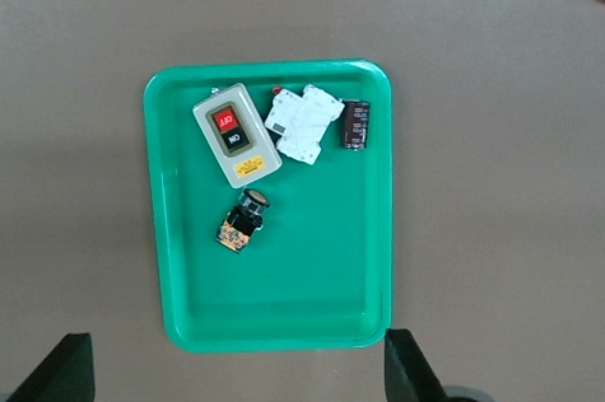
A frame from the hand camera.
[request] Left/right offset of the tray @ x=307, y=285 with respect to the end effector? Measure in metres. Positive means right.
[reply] 0.051
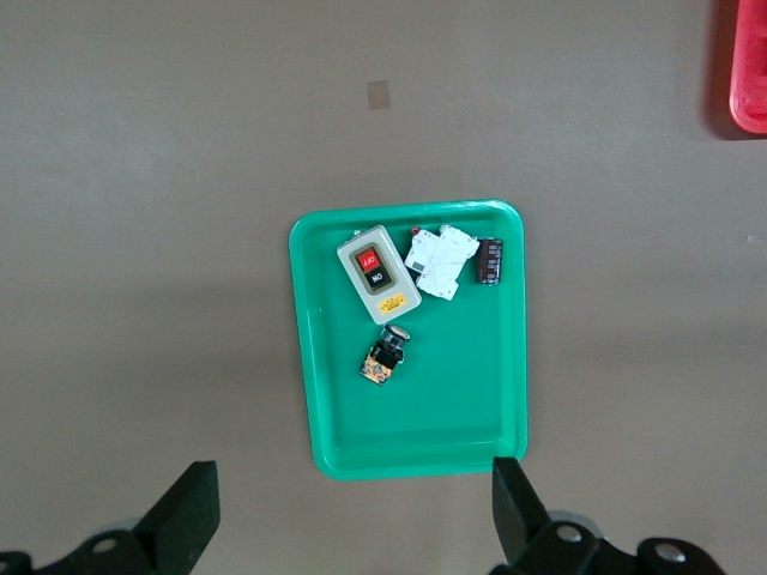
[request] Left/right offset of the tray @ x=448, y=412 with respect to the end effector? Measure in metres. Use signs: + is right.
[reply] 0.088
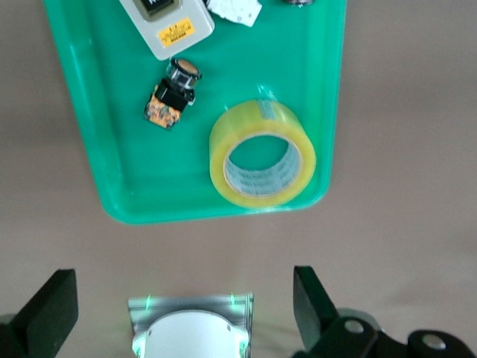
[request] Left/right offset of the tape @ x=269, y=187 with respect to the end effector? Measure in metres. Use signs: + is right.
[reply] 0.076
